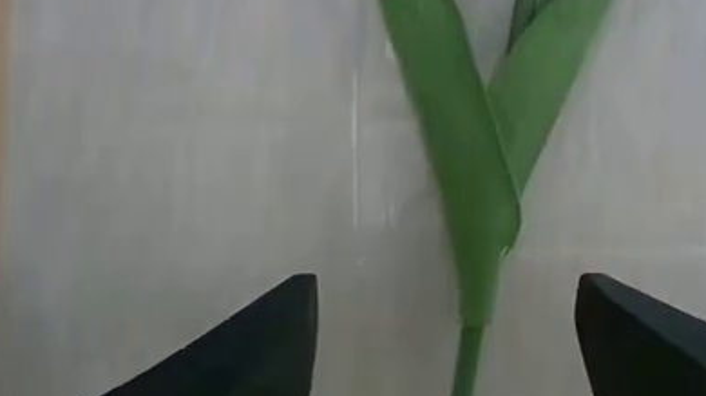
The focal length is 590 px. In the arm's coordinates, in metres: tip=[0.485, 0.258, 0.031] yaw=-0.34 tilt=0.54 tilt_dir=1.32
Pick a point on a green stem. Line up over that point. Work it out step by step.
Green stem: at (471, 333)
Spot straight below the gripper: (458, 305)
Gap right in the picture: about 0.003 m
Gap up in the picture: about -0.006 m
Picture right, in the arm's axes = (cos(yaw), sin(yaw)) = (cos(-0.34), sin(-0.34)) = (0.943, -0.333)
Picture up, in the arm's axes = (-sin(yaw), cos(yaw)) = (0.333, 0.943)
Move = gap right * picture right + gap up * picture up = 0.003 * (0.943, -0.333) + (-0.006) * (0.333, 0.943) = (0.001, -0.007) m
New position = tip + move = (0.485, 0.258) + (0.001, -0.007) = (0.486, 0.251) m
Distance to move = sqrt(0.001^2 + (-0.007)^2) = 0.007 m
Lined up already (within 0.02 m)? 0.007 < 0.02, so yes
